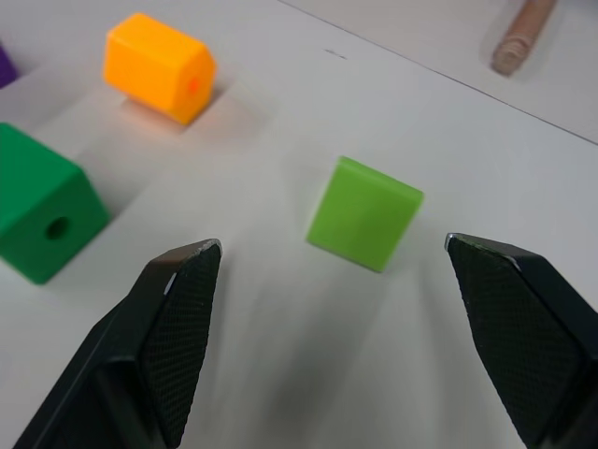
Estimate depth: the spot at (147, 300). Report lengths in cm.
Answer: 6.6 cm.
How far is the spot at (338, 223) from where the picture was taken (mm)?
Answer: 115 mm.
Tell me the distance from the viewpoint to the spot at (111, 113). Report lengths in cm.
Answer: 13.7 cm.
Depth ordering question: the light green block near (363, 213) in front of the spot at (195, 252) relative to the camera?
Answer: No.
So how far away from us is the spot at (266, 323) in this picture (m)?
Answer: 0.108 m.
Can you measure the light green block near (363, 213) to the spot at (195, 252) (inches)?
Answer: 2.0 in.
